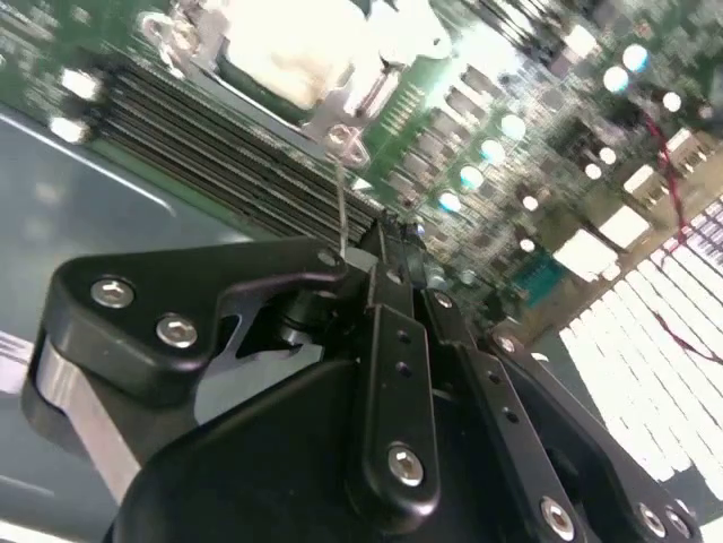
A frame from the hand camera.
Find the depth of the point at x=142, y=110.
0.186 metres
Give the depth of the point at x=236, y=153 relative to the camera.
0.197 metres
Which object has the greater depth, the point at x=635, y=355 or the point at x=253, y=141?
the point at x=253, y=141
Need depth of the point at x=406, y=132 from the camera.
0.192 metres
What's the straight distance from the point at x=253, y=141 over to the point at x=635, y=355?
0.176 metres
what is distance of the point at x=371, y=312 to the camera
0.099 metres
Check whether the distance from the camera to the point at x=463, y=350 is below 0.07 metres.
no
